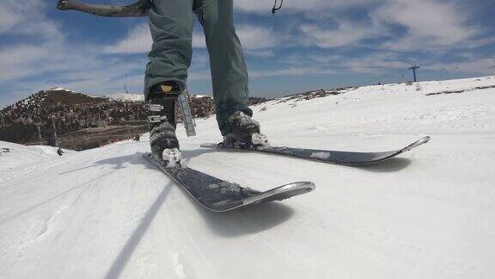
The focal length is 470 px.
> Work out which of the black ski @ <326, 153> and the black ski boot @ <164, 122> is closer to the camera.
Closer: the black ski
> Tell me the distance between the black ski @ <326, 153> and the black ski boot @ <164, 122>.
They're about 75 centimetres apart.
> distance camera the surface at <231, 62>
259 centimetres, roughly.
> In this picture, how far from the camera is the surface at <223, 27>?
About 260 centimetres.
> Could you estimate how far the surface at <220, 84> is from the camera?
The depth is 259 centimetres.
